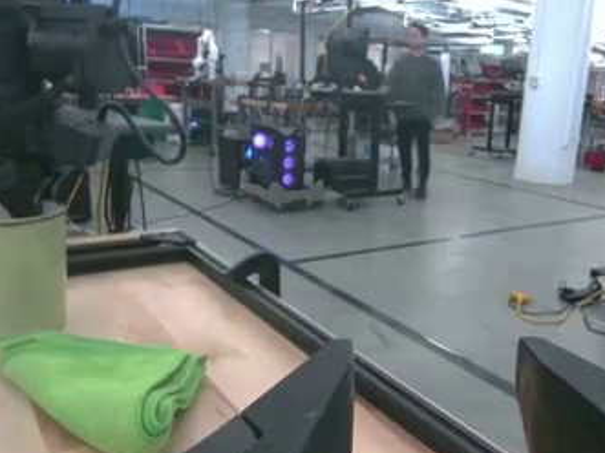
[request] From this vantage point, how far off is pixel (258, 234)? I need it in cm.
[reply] The camera is 395.5 cm from pixel (258, 234).
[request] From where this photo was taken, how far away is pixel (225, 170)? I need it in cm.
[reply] Maybe 496.5 cm.
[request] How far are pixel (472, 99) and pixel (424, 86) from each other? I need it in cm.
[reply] About 118.4 cm, straight-line.
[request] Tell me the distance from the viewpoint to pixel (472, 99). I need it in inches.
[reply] That's 231.0 in.
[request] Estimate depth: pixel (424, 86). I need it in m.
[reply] 4.912 m.
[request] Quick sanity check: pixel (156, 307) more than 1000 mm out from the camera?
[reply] no
